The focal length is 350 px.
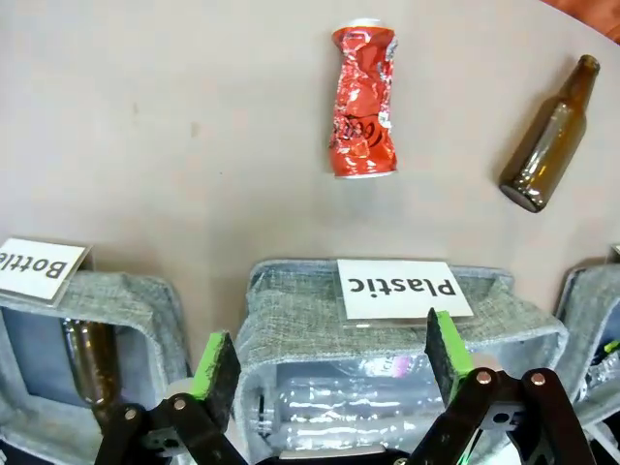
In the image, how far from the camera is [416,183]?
12.06 inches

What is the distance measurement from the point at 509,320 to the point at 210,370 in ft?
0.803

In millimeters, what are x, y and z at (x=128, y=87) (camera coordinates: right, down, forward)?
(-157, -130, 256)

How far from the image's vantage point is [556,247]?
0.343 metres

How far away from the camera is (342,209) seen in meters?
0.306

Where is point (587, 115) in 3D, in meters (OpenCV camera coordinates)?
(0.326, -0.144, 0.303)

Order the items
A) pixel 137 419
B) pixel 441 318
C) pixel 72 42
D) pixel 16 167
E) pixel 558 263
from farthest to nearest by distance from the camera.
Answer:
1. pixel 558 263
2. pixel 16 167
3. pixel 72 42
4. pixel 441 318
5. pixel 137 419

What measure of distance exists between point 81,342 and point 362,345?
0.806ft

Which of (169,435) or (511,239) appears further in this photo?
(511,239)

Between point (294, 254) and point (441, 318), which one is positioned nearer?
point (441, 318)

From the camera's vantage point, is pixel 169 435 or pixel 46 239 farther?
pixel 46 239

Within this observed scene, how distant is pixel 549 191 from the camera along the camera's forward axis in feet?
0.890

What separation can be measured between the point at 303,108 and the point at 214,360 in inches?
8.80

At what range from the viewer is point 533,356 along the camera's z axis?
0.291m

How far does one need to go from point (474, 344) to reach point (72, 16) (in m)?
0.441

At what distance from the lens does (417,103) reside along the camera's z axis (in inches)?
11.27

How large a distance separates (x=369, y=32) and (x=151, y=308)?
271 mm

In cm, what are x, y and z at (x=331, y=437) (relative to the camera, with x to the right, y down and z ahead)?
(2.4, 22.8, 35.7)

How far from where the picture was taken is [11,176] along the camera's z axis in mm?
260

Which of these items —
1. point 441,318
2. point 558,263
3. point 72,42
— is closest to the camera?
point 441,318

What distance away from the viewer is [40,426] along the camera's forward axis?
0.308m

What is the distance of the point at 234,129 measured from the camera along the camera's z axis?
0.278m

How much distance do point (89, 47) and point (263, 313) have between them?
281mm
